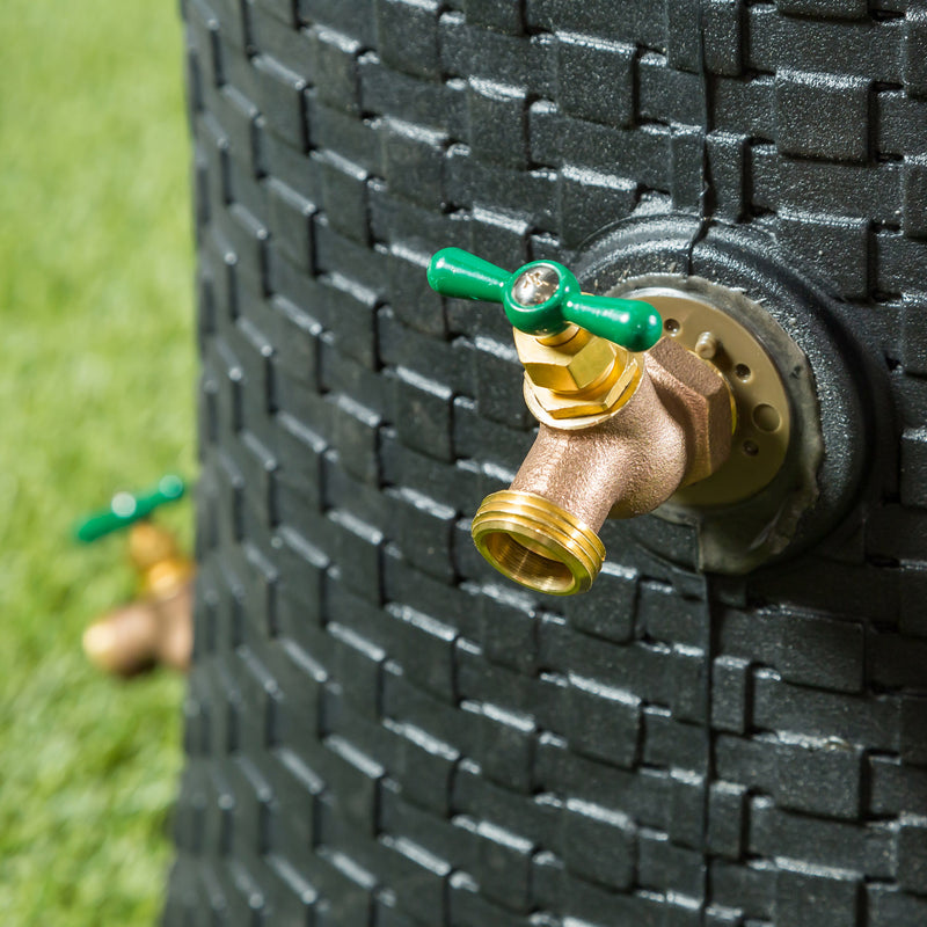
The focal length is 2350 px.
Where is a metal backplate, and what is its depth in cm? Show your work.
Position in the image: (745, 392)
Endpoints: (694, 294), (759, 489)
Apparent size = √((759 − 694)² + (489 − 294)²) = 206 px
Actual size ≈ 4.5 cm
Distance from the camera = focal length × actual size / apparent size = 2350 × 4.5 / 206 = 51.3 cm
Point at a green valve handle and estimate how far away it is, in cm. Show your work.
Position in the image: (546, 299)
Endpoints: (430, 264), (662, 331)
Apparent size = √((662 − 430)² + (331 − 264)²) = 241 px
Actual size ≈ 4.9 cm
Distance from the camera = focal length × actual size / apparent size = 2350 × 4.9 / 241 = 47.8 cm
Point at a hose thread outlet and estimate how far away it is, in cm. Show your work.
Position in the image: (537, 542)
Endpoints: (477, 511), (597, 575)
Apparent size = √((597 − 477)² + (575 − 511)²) = 136 px
Actual size ≈ 2.8 cm
Distance from the camera = focal length × actual size / apparent size = 2350 × 2.8 / 136 = 48.4 cm
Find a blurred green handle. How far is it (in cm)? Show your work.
Position in the image: (129, 509)
Endpoints: (75, 535), (183, 482)
Apparent size = √((183 − 75)² + (535 − 482)²) = 120 px
Actual size ≈ 4.6 cm
Distance from the camera = focal length × actual size / apparent size = 2350 × 4.6 / 120 = 90.1 cm
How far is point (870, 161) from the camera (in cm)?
48.7
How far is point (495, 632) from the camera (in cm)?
59.7
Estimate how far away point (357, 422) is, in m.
0.608
